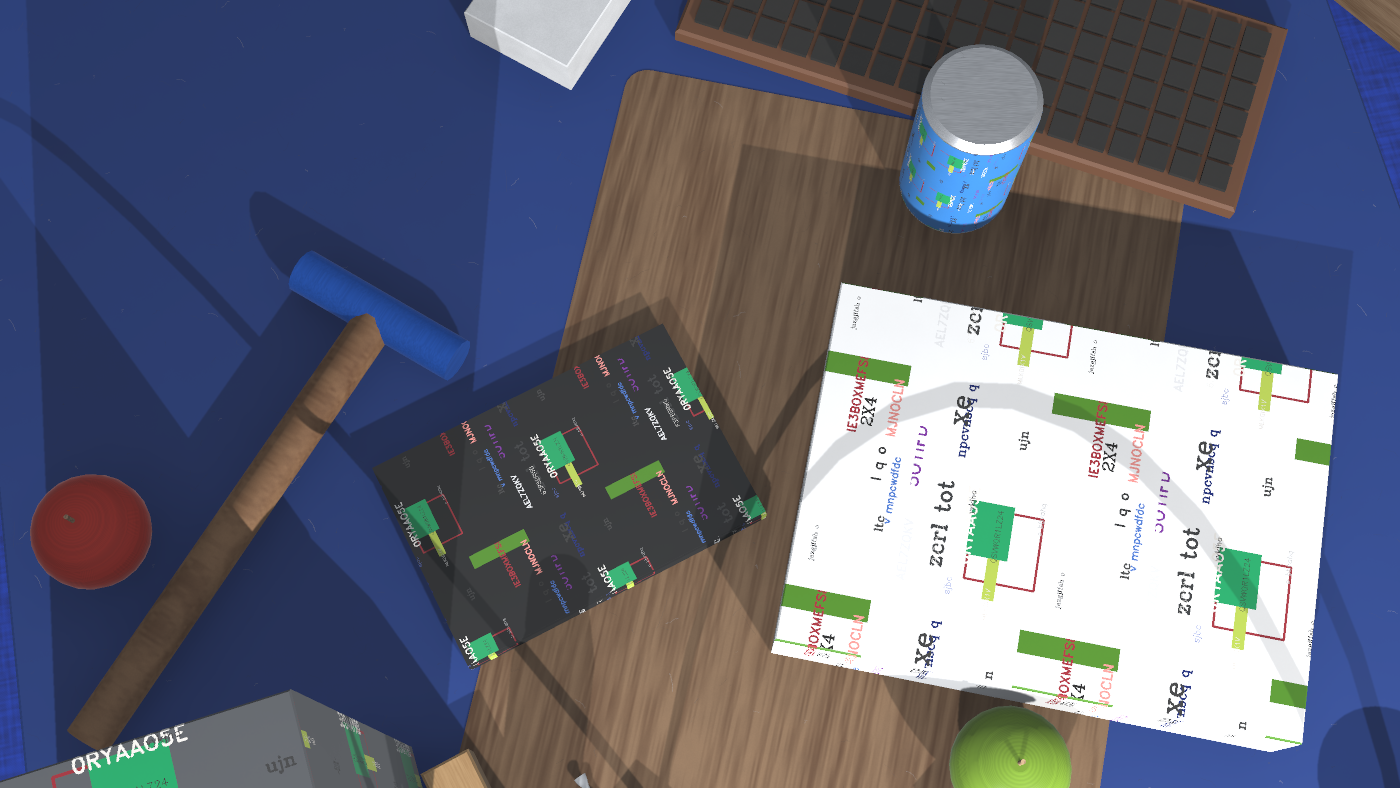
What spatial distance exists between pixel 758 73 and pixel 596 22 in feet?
0.35

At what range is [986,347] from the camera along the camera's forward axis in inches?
37.30

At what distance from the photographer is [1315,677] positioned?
37.33 inches

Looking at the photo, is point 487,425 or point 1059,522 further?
point 487,425

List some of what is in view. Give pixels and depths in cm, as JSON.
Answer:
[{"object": "can", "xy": [969, 137], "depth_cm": 90.9}, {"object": "book", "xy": [568, 495], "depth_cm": 96.6}]

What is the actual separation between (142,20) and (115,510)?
33.4 centimetres

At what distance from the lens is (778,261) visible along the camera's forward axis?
1019mm

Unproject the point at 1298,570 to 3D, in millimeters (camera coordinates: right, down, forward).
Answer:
(323, 95, 911)

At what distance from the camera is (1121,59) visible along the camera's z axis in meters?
1.04

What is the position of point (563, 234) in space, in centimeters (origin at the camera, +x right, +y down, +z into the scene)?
(-8.3, -9.7, 102.5)

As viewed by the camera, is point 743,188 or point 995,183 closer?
point 995,183

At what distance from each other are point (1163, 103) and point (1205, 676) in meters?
0.35

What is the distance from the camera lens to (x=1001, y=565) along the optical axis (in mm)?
913

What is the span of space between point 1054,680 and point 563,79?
1.523 feet

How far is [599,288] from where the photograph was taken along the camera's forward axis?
101.5 cm

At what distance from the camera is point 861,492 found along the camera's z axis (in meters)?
0.92

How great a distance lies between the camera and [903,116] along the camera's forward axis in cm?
104.6
